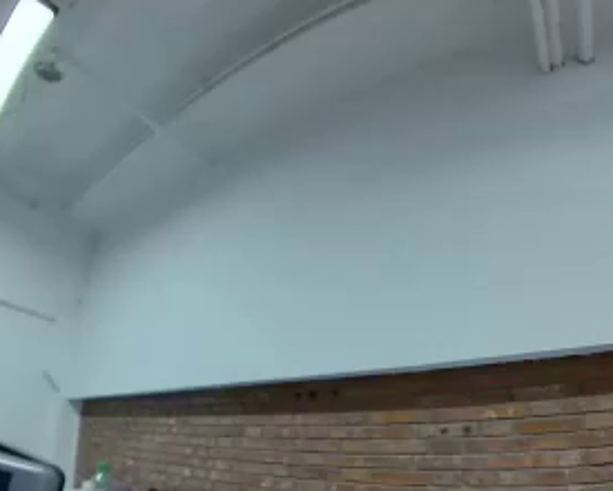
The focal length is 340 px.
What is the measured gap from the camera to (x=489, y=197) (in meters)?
1.290

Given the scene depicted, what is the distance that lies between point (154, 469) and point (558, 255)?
2.323 m

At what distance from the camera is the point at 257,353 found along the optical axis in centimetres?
148.0

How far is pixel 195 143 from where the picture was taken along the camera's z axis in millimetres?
2481

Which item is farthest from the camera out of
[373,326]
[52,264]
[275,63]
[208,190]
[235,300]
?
[52,264]

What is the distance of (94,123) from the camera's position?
7.758 ft

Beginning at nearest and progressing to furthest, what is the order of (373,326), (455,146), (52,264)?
(373,326) → (455,146) → (52,264)

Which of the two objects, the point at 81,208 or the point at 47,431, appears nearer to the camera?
the point at 47,431

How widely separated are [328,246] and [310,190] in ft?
1.261

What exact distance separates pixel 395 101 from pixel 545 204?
966 millimetres

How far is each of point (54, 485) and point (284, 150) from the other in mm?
2098

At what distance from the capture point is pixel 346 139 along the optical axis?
6.113ft

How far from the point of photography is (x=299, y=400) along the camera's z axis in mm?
1385

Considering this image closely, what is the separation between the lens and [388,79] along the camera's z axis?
1.951 metres

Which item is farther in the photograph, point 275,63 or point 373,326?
point 275,63

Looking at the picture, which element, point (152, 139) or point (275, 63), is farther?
point (152, 139)

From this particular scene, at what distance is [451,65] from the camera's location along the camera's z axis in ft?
5.801

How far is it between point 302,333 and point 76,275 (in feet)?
9.166

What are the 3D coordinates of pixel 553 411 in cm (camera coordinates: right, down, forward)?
(84.3, 48.4, 89.4)

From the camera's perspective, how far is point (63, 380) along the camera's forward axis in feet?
8.173

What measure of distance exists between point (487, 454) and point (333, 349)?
0.692m

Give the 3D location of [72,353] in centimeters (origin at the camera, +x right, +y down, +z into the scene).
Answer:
(-221.9, 88.7, 264.0)

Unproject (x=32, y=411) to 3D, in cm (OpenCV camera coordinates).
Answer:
(-243.2, 128.1, 215.4)
